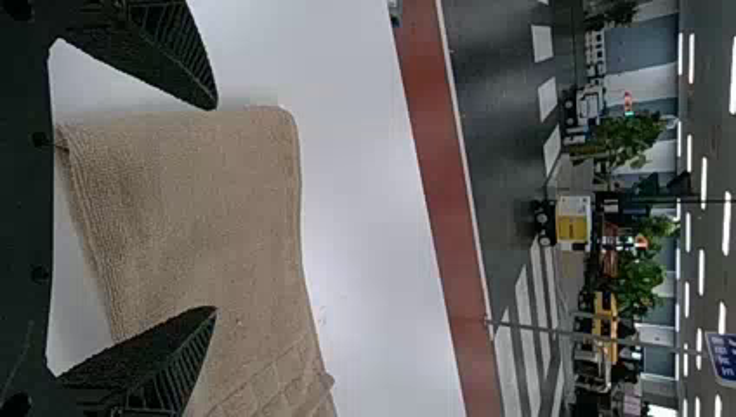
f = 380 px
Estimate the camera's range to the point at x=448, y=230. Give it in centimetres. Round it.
305 centimeters
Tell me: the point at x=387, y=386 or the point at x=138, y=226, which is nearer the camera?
the point at x=138, y=226
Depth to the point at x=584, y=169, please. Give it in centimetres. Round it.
816 centimeters
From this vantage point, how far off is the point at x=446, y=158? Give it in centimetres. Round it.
306 centimeters
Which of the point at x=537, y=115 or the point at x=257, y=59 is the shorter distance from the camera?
the point at x=257, y=59
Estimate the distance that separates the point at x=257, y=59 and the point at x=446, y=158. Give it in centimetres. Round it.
281 centimeters
